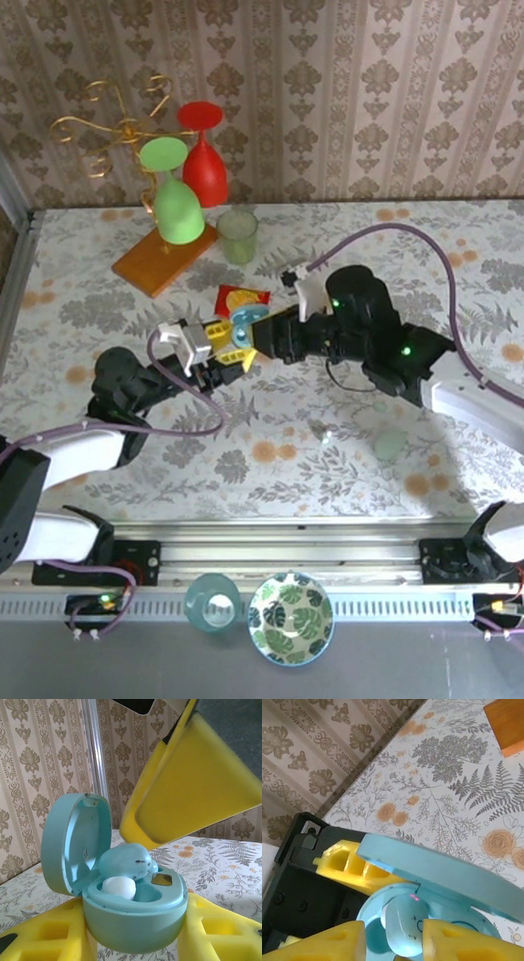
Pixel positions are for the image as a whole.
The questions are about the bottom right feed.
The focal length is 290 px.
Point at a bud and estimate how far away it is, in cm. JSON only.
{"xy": [403, 930], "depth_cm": 9.9}
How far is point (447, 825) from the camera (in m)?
0.43
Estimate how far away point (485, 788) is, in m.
0.43
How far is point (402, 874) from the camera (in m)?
0.09
